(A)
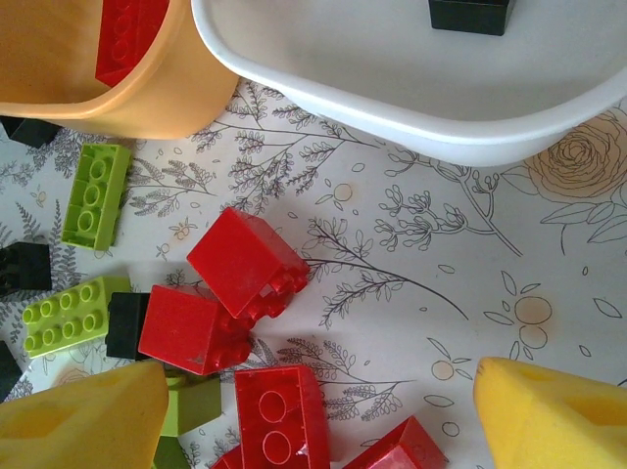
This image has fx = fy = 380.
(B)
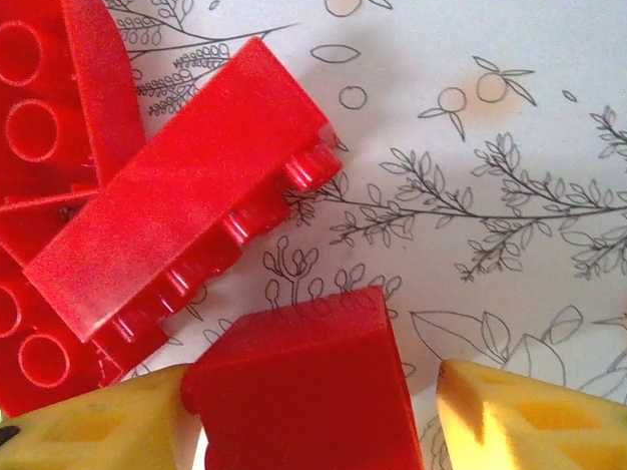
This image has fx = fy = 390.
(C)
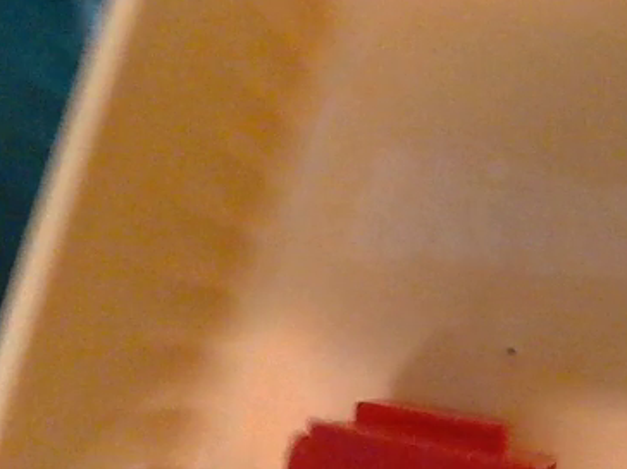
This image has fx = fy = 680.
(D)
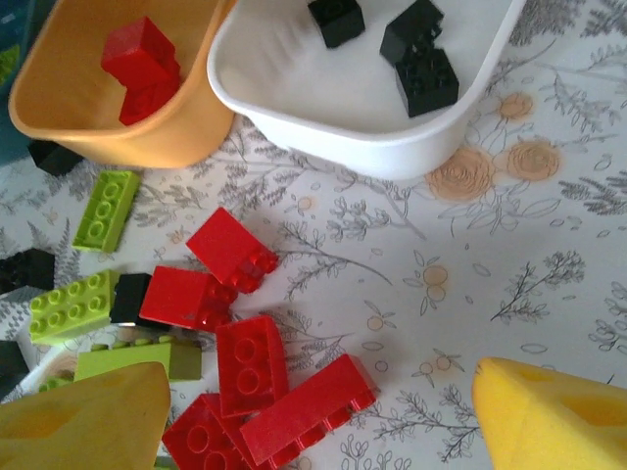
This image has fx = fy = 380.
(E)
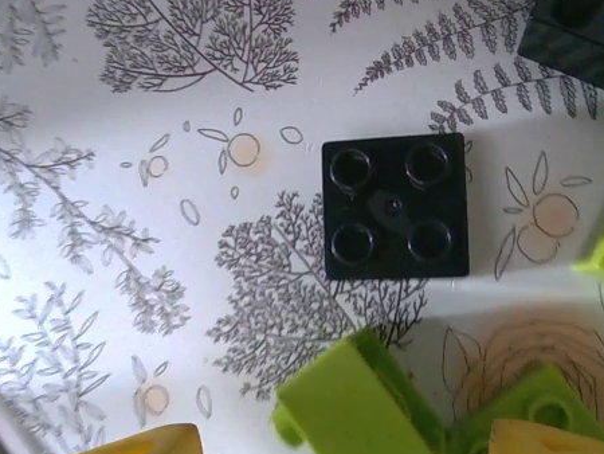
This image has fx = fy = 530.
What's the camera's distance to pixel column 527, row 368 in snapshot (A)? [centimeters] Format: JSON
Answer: {"estimate_cm": 8.2}
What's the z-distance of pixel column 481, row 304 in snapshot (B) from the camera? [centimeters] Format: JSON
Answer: {"estimate_cm": 9.4}
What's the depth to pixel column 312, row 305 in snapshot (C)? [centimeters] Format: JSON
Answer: {"estimate_cm": 17.0}
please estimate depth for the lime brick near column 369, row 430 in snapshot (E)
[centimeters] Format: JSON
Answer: {"estimate_cm": 9.7}
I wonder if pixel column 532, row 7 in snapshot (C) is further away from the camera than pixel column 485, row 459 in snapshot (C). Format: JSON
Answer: {"estimate": true}
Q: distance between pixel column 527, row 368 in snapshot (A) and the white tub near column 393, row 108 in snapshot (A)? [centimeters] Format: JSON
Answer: {"estimate_cm": 7.6}
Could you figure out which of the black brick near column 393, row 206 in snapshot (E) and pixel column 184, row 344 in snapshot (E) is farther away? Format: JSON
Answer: {"estimate": "pixel column 184, row 344 in snapshot (E)"}
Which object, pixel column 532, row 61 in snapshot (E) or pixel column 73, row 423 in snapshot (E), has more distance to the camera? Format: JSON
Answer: {"estimate": "pixel column 73, row 423 in snapshot (E)"}
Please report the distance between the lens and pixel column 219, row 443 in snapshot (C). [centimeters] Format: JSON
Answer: {"estimate_cm": 16.9}
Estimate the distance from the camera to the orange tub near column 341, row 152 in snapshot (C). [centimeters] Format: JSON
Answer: {"estimate_cm": 17.4}
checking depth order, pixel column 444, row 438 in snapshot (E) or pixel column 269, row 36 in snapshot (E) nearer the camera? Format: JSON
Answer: {"estimate": "pixel column 444, row 438 in snapshot (E)"}
